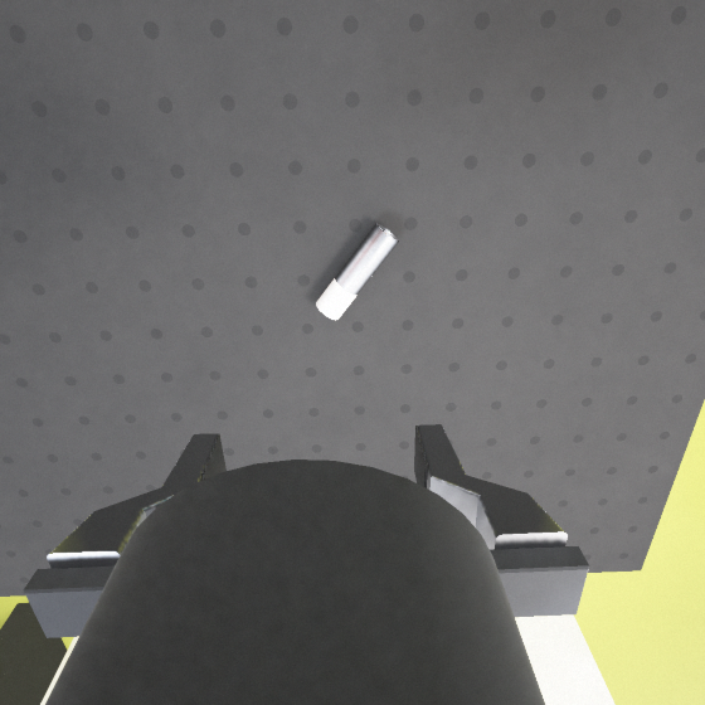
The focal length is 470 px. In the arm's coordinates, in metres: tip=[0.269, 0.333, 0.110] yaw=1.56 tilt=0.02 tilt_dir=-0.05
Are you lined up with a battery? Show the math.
Battery: pixel (356, 271)
Where the gripper would land: (329, 271)
Gap right in the image ≈ 0.017 m
Gap up in the image ≈ 0.005 m
Image right, in the arm's axes = (cos(yaw), sin(yaw)) = (cos(1.56), sin(1.56)) = (0.011, 1.000)
Image up, in the arm's axes = (-sin(yaw), cos(yaw)) = (-1.000, 0.011)
Move = gap right * image right + gap up * image up = 0.017 * (0.011, 1.000) + 0.005 * (-1.000, 0.011) = (-0.005, 0.017) m
Goal = tip + move = (0.269, 0.333) + (-0.005, 0.017) = (0.264, 0.350) m
Distance to move = sqrt((-0.005)^2 + 0.017^2) = 0.018 m
Lined up (within 0.02 m)? 0.018 < 0.02, so yes
